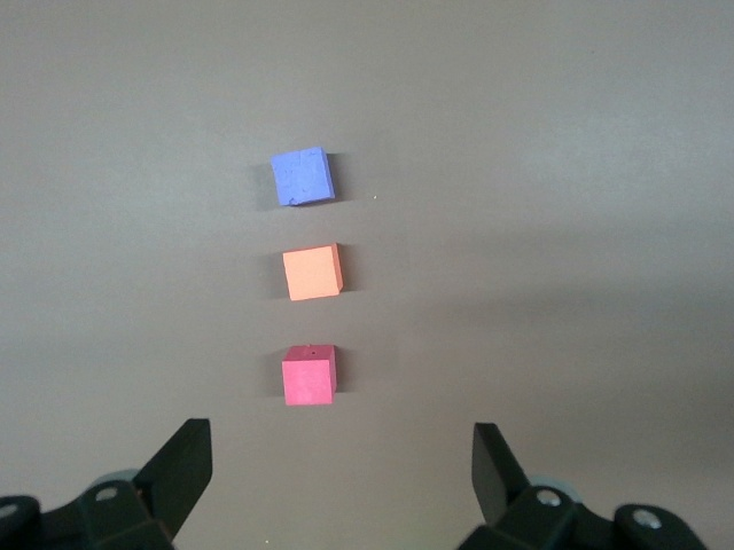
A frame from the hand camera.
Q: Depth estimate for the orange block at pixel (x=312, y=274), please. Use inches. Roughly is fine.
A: That's 21 in.
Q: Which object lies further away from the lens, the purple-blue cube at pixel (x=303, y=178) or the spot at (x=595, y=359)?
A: The spot at (x=595, y=359) is the farther one.
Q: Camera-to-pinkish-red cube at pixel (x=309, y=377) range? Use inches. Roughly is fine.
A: Approximately 22 in.
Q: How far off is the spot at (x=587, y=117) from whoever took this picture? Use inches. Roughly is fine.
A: The depth is 22 in.
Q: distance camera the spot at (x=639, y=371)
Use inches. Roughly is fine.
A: I'd say 24 in.
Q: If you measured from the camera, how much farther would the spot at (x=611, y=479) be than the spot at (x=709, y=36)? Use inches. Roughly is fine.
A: Something like 4 in.
